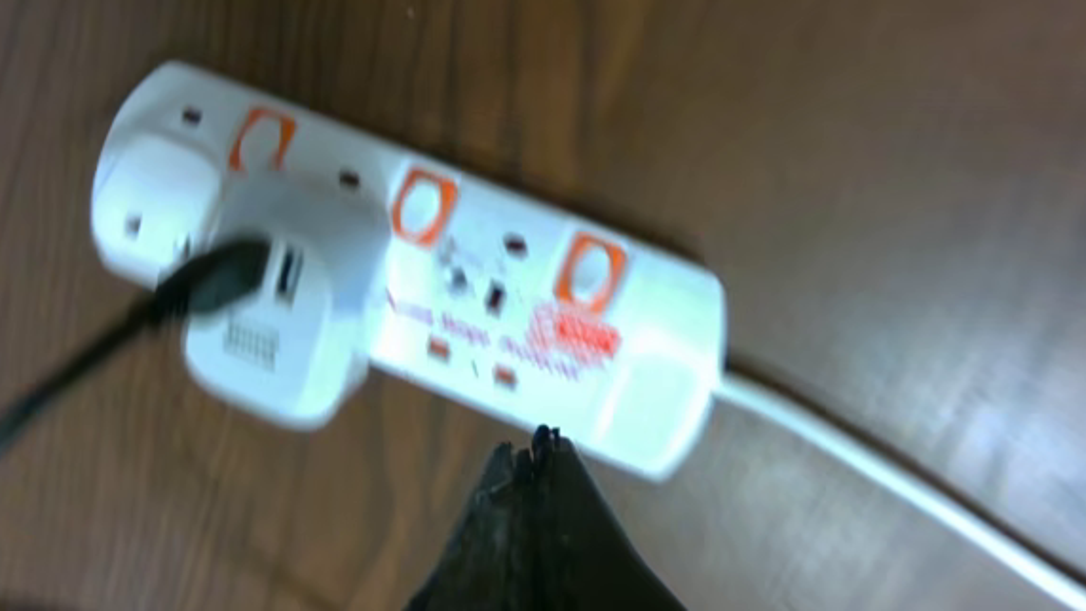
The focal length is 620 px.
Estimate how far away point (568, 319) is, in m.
0.19
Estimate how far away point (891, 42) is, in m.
0.18
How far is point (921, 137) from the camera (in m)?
0.19
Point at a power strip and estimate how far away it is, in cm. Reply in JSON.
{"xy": [524, 310], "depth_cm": 19.1}
